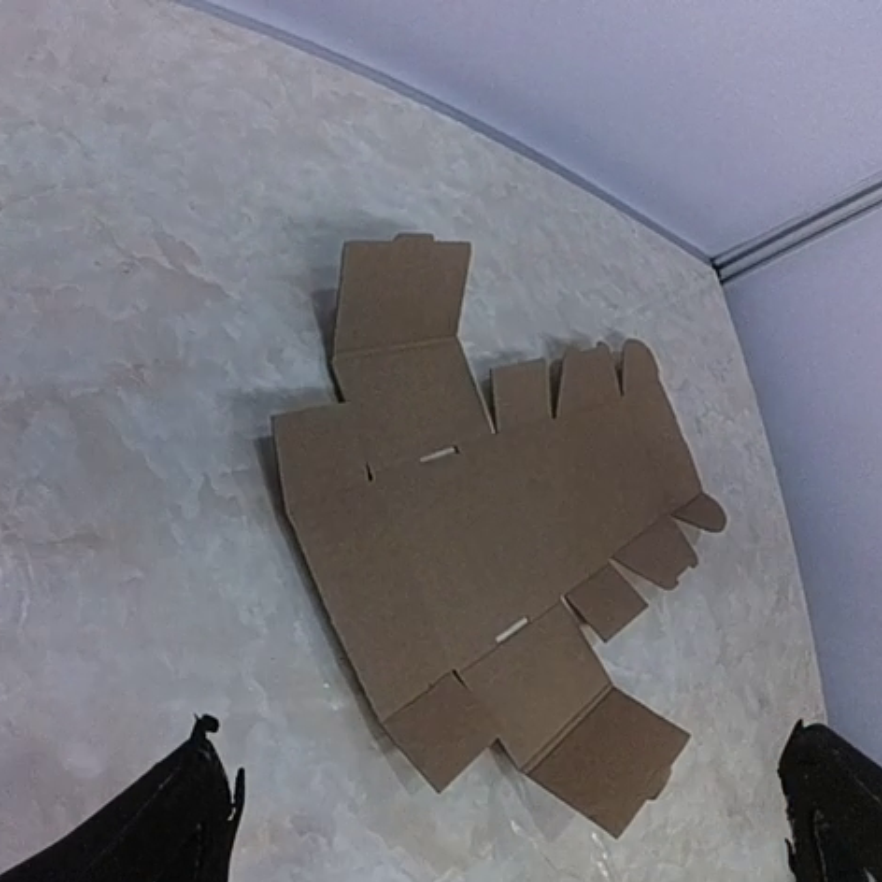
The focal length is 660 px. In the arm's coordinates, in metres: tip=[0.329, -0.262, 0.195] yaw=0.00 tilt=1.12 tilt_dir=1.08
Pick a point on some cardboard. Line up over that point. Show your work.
Cardboard: at (451, 514)
Spot straight below the gripper: (167, 745)
Error right in the image ≈ 0.139 m
Error up in the image ≈ 0.131 m
Image right, in the arm's axes = (cos(yaw), sin(yaw)) = (cos(0.00), sin(0.00)) = (1.000, 0.000)
Image up, in the arm's axes = (-sin(yaw), cos(yaw)) = (0.000, 1.000)
Move = error right × image right + error up × image up = 0.139 × (1.000, 0.000) + 0.131 × (0.000, 1.000) = (0.139, 0.131) m
New position = tip + move = (0.329, -0.262) + (0.139, 0.131) = (0.468, -0.131) m
Length of the move = √(0.139² + 0.131²) = 0.191 m
Already lined up (within 0.02 m)? 0.191 ≥ 0.02, so no
